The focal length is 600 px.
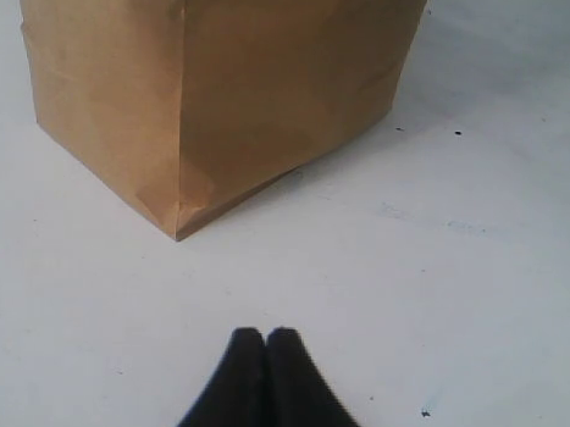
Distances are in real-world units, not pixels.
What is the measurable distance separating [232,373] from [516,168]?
0.37 meters

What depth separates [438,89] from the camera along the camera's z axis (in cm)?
48.8

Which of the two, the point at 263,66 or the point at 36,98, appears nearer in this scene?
the point at 263,66

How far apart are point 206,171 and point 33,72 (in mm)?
119

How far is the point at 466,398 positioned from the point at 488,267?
0.09 meters

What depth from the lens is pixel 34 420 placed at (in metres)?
0.23

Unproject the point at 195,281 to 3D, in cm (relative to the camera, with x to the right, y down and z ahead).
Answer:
(-4.4, 3.4, 29.6)

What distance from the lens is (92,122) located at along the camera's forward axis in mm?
306

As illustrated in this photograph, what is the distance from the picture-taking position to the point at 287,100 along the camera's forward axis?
31.0cm

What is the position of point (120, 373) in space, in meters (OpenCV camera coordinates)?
(-0.069, 0.068, 0.251)

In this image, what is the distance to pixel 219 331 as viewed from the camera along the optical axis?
0.906 ft

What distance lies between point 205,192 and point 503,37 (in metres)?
0.41

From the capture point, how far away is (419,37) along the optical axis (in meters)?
0.56

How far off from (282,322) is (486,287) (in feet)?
0.39

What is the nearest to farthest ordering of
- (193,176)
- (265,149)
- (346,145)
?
1. (193,176)
2. (265,149)
3. (346,145)

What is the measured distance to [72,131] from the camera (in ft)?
1.08

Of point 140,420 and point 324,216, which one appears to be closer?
point 140,420

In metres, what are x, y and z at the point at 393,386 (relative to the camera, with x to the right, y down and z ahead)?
(0.049, 0.078, 0.275)

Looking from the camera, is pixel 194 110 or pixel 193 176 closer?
pixel 194 110

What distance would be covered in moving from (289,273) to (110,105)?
0.12 m

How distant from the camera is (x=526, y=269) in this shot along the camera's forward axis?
349 mm

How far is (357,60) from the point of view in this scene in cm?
33.3

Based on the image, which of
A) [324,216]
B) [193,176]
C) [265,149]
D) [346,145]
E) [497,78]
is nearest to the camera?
[193,176]
